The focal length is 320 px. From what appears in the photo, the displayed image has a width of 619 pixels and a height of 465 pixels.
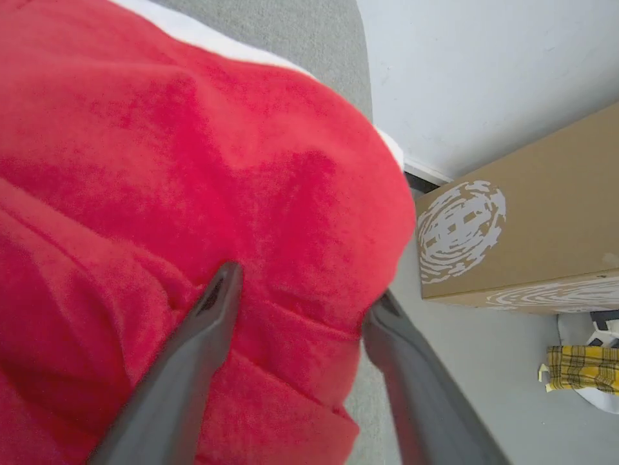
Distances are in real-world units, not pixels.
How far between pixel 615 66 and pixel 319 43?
524 mm

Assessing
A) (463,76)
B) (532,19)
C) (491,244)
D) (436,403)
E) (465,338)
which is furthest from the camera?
(465,338)

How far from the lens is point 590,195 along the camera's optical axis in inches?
18.94

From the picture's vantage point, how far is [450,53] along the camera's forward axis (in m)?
0.477

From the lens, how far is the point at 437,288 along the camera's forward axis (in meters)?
0.690

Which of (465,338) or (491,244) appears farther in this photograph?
(465,338)

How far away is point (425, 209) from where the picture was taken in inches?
29.72

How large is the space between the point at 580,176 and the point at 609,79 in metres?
0.166

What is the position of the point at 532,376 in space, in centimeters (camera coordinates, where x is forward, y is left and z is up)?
(80.9, -55.9, -36.1)

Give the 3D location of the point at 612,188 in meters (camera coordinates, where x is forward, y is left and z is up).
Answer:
(0.457, -0.434, 0.063)

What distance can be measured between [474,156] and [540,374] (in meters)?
0.591

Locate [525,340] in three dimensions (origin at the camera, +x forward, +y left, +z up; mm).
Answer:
(869, -579, -289)

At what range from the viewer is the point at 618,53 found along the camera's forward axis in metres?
0.456

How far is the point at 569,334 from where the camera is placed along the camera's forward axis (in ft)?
2.924

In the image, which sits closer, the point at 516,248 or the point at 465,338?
the point at 516,248

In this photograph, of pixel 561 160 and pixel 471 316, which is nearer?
pixel 561 160

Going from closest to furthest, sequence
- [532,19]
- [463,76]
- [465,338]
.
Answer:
[532,19] → [463,76] → [465,338]

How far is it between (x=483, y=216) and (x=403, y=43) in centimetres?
35.4

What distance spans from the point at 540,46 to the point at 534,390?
766mm

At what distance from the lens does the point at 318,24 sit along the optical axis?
25.3cm

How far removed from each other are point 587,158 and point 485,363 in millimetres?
488

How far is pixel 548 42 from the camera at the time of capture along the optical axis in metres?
0.450

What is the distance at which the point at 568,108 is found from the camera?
0.563m
